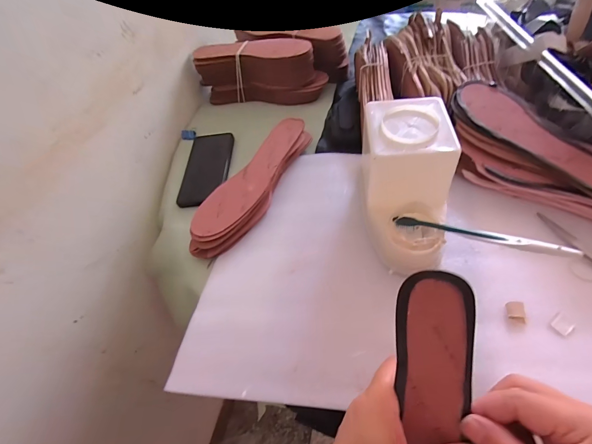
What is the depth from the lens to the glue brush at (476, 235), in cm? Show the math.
Opposite edges: (392, 219), (583, 255)
Physical size across the line of sight ≈ 21.4 cm
Apparent size = √((583 - 392)² + (255 - 219)²) = 194 px
Focal length ≈ 310 px
Depth = focal length · physical size / apparent size = 310 · 21.4 / 194 = 34.2 cm
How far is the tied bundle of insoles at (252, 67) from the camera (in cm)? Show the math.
Opposite edges: (198, 74), (327, 74)
Physical size across the line of sight ≈ 26.0 cm
Apparent size = 327 - 198 = 129 px
Depth = focal length · physical size / apparent size = 310 · 26.0 / 129 = 62.5 cm
